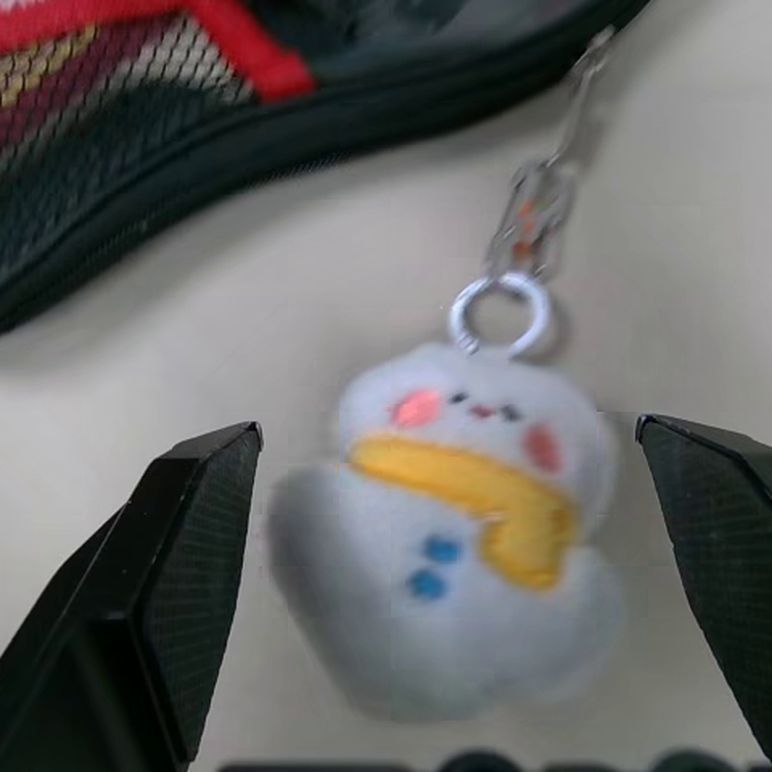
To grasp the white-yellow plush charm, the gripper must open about 52 millimetres.
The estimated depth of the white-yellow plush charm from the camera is 90 millimetres.
